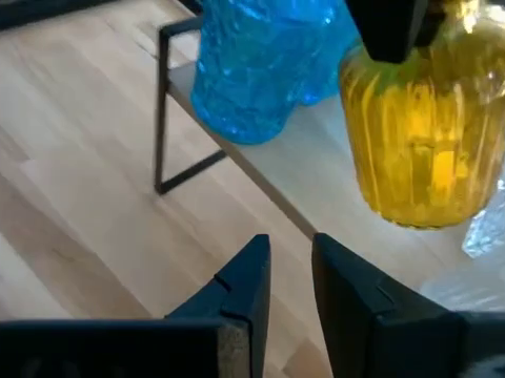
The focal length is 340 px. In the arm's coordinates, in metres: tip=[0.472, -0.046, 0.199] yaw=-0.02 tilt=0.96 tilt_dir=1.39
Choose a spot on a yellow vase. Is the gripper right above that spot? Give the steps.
Yellow vase: at (429, 105)
Where the gripper would land: (215, 348)
Offset right in the image ≈ 0.033 m
Offset up in the image ≈ 0.033 m
Image right, in the arm's axes = (cos(yaw), sin(yaw)) = (cos(-0.02), sin(-0.02)) = (1.000, -0.020)
Image up, in the arm's axes = (-sin(yaw), cos(yaw)) = (0.020, 1.000)
Move = offset right × image right + offset up × image up = 0.033 × (1.000, -0.020) + 0.033 × (0.020, 1.000) = (0.034, 0.032) m
Target = tip + move = (0.472, -0.046) + (0.034, 0.032) = (0.506, -0.014) m
Length of the move = √(0.034² + 0.032²) = 0.047 m
Lined up (within 0.02 m)? 0.047 ≥ 0.02, so no
